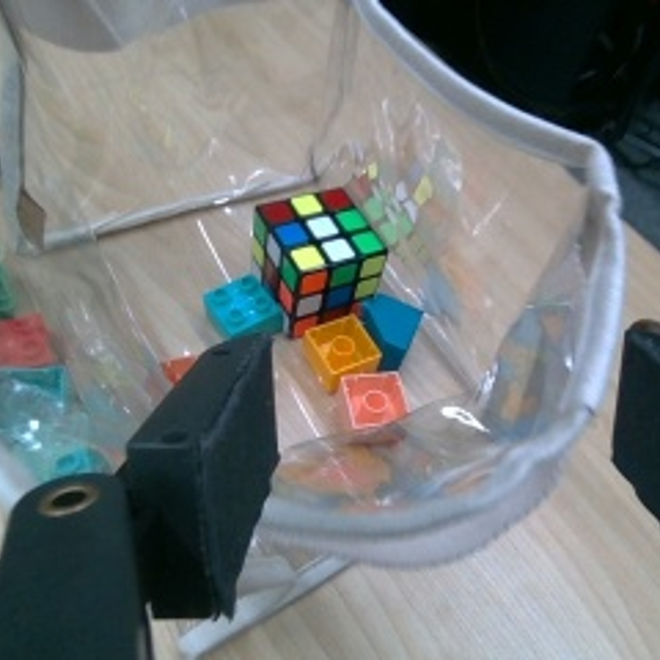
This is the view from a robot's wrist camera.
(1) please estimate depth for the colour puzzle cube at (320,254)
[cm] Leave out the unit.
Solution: 31.5
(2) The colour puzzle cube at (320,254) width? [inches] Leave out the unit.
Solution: 2.6
